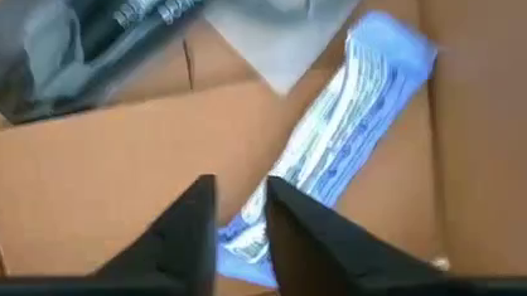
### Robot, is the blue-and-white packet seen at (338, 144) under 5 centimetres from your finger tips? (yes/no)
no

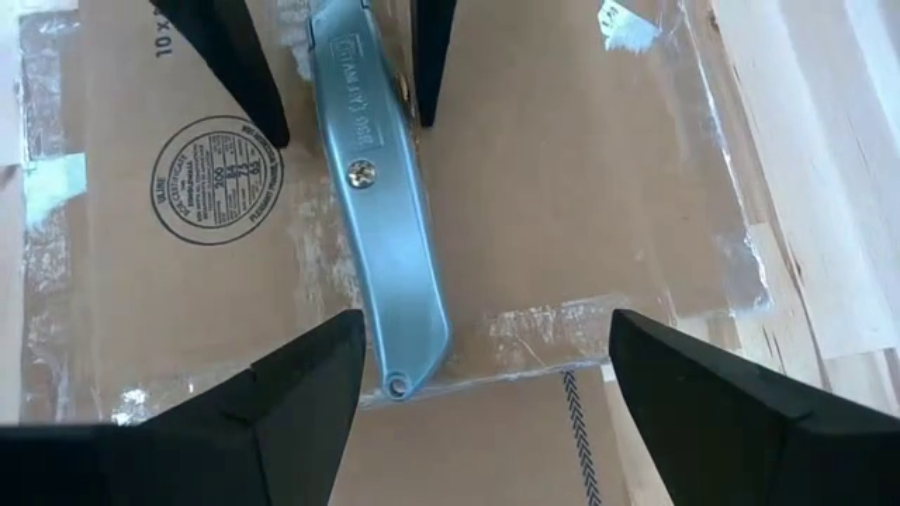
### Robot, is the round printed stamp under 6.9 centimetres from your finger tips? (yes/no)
no

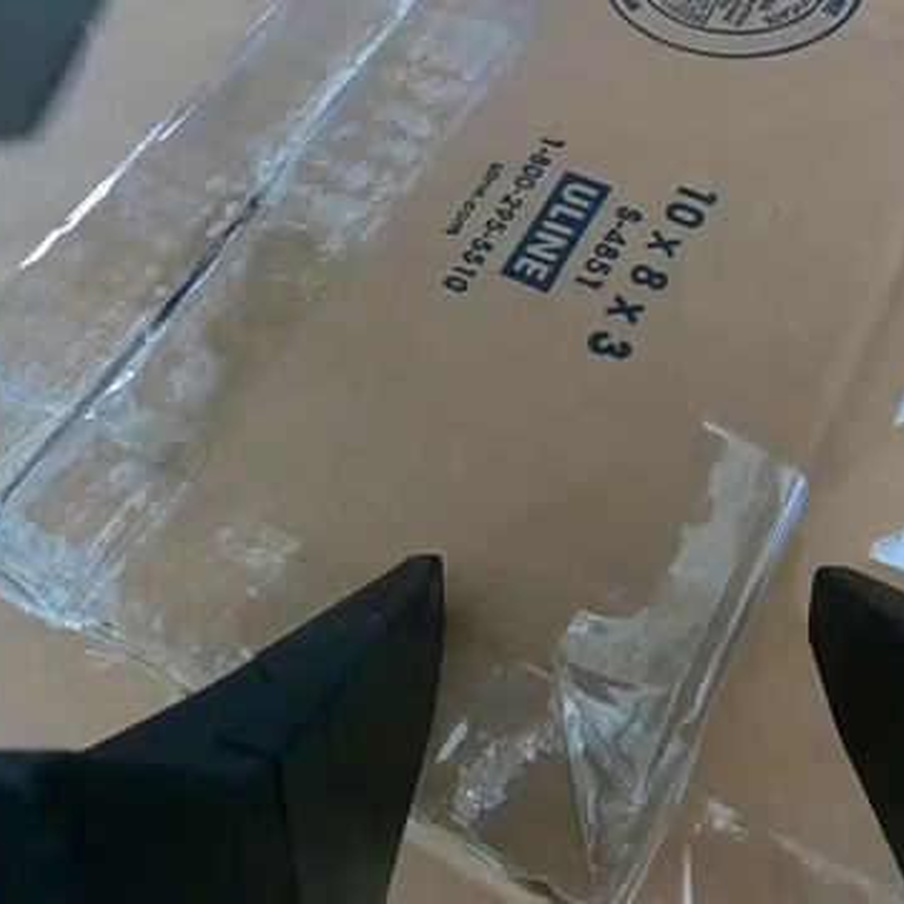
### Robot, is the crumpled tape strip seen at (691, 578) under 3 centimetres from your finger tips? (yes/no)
yes

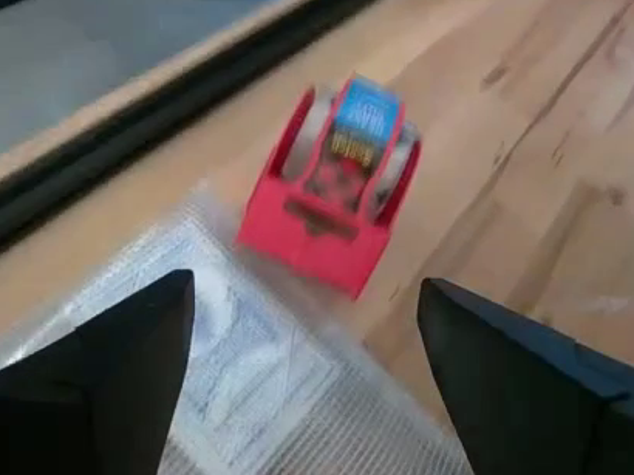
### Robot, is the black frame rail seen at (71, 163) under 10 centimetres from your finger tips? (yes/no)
no

